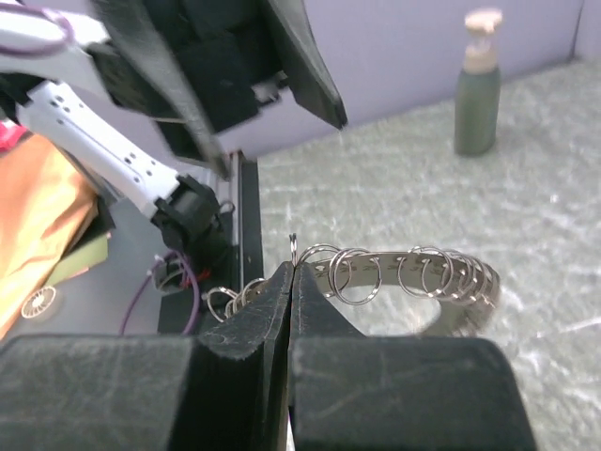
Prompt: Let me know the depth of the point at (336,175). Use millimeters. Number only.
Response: 680

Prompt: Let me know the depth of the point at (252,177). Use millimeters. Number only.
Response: 746

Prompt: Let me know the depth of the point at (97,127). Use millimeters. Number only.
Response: 464

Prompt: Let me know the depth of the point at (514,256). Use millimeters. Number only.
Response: 473

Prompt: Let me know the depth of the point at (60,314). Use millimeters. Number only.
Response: 612

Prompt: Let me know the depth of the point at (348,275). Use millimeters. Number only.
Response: 161

